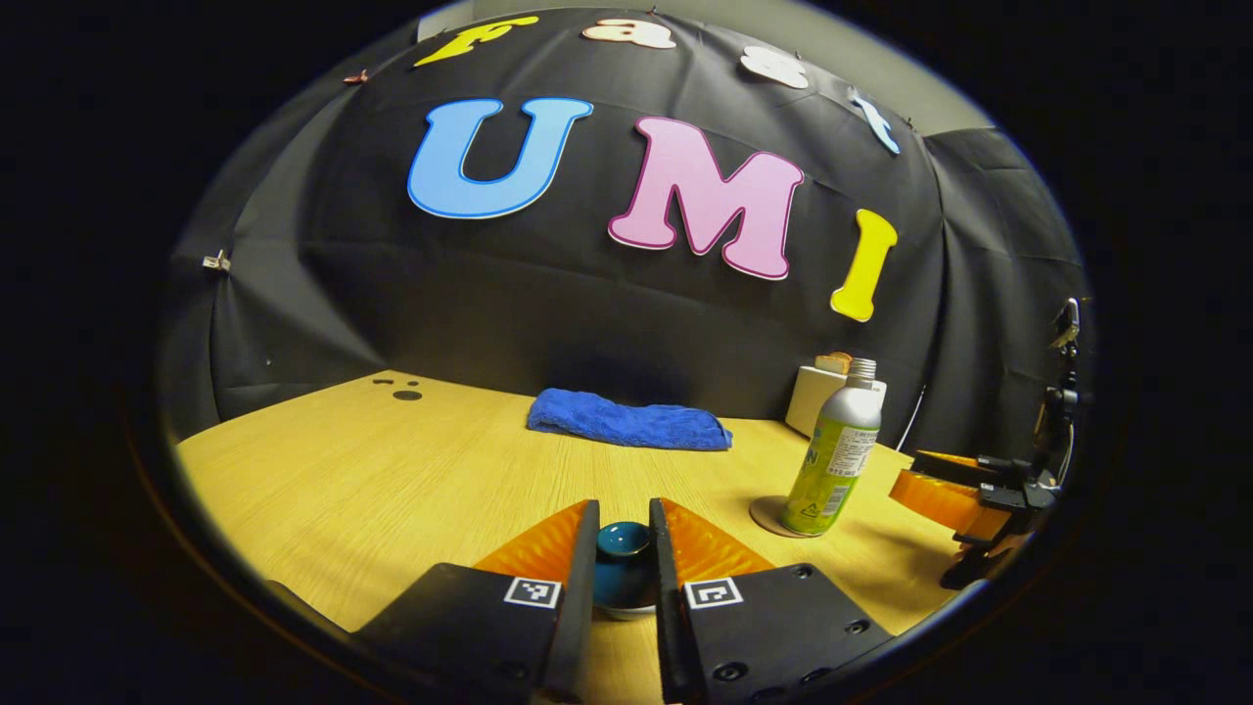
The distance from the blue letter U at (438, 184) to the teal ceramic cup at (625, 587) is 0.66 meters.
